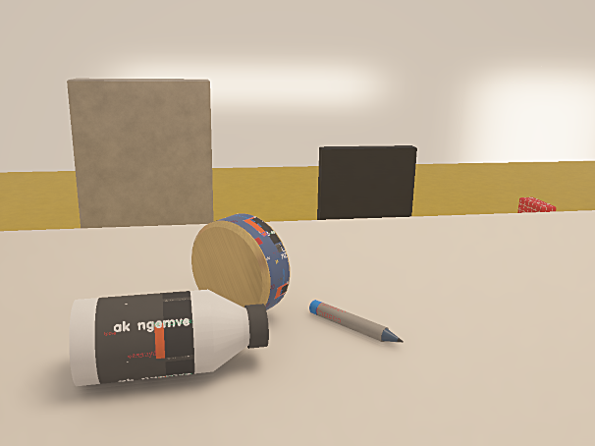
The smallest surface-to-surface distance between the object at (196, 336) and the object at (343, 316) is 71mm.
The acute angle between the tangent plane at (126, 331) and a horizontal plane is 54°.
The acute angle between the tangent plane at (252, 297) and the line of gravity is 0°.
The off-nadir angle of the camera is 73°.
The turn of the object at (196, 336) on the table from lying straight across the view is 14°.
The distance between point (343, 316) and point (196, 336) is 138mm.
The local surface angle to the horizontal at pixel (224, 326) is 63°.
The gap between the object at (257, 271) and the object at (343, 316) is 27mm.
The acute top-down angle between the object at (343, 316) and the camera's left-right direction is 41°.
